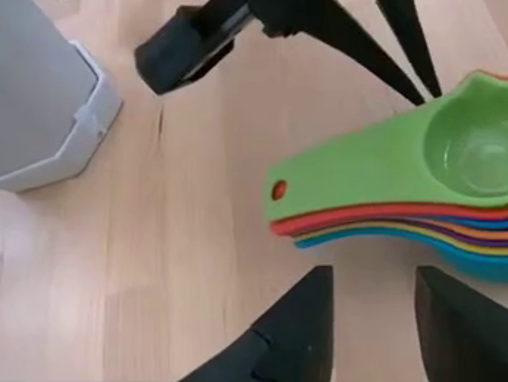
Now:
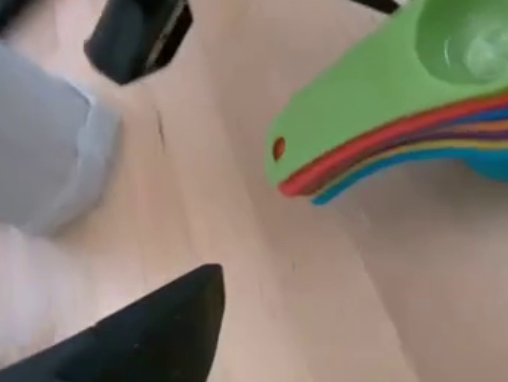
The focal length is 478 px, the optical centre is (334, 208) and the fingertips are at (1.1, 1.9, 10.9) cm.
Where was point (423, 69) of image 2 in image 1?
[424, 164]
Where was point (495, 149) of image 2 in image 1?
[465, 249]
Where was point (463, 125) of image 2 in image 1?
[444, 222]
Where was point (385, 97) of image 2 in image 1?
[385, 178]
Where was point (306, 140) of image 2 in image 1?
[307, 191]
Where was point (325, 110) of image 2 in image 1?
[331, 173]
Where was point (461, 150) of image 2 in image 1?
[439, 241]
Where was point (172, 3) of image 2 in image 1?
[223, 35]
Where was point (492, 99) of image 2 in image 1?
[473, 210]
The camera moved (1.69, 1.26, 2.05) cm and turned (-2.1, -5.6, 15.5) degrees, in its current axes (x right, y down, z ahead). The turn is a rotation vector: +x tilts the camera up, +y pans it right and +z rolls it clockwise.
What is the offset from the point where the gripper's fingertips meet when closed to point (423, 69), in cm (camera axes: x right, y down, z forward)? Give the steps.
Same point in image 1: (424, 164)
Lens distortion: small
Without the rotation = (424, 164) rotated by (2.1, 5.6, -15.5) degrees = (455, 116)
Shift in y = 116 - 69 = 47 px
Pixels from centre = 116 - 208 = -92 px
Depth = (focal length * move down - pixels from centre * move ahead) / shift = (478 * 1.26 - (-92) * 2.05) / 47 = (602.28 - (-188.6)) / 47 = 790.88 / 47 = 16.8 cm
Right of the camera = (x - centre x) * depth / focal length = (423 - 334) * 16.8 / 478 = 3.1 cm
Down from the camera = (y - centre y) * depth / focal length = (69 - 208) * 16.8 / 478 = -4.9 cm
Offset = (right, down, depth) - fingertips = (3.1, -4.9, 16.8) - (1.1, 1.9, 10.9) = (2.0, -6.8, 5.9) cm
Is that point where the fingertips would close? no
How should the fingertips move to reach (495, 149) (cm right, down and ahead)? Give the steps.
Same point in image 1: (465, 249)
Lens distortion: small
Without the rotation = (465, 249) rotated by (2.1, 5.6, -15.5) degrees = (520, 189)
Shift in y = 189 - 149 = 40 px
Pixels from centre = 189 - 208 = -19 px
Depth = (focal length * move down - pixels from centre * move ahead) / shift = (478 * 1.26 - (-19) * 2.05) / 40 = (602.28 - (-38.95)) / 40 = 641.23 / 40 = 16.0 cm
Right of the camera = (x - centre x) * depth / focal length = (495 - 334) * 16.0 / 478 = 5.4 cm
Down from the camera = (y - centre y) * depth / focal length = (149 - 208) * 16.0 / 478 = -2.0 cm
Offset = (right, down, depth) - fingertips = (5.4, -2.0, 16.0) - (1.1, 1.9, 10.9) = (4.3, -3.9, 5.1) cm
Is that point where the fingertips would close? no
